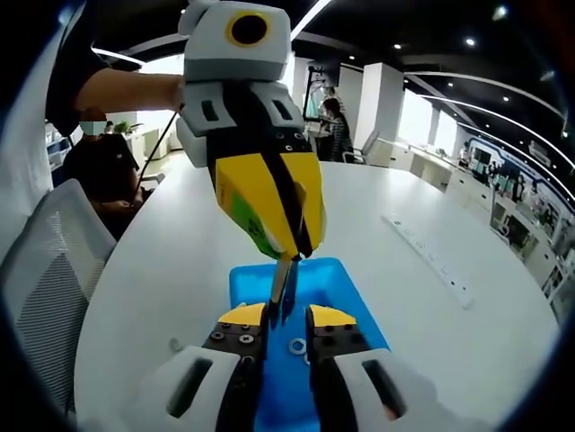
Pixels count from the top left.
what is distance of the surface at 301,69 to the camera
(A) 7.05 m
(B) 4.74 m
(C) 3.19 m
(C) 3.19 m
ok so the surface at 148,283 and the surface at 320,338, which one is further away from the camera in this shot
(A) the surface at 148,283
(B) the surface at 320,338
(A) the surface at 148,283
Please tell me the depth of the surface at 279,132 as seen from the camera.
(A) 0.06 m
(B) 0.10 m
(B) 0.10 m
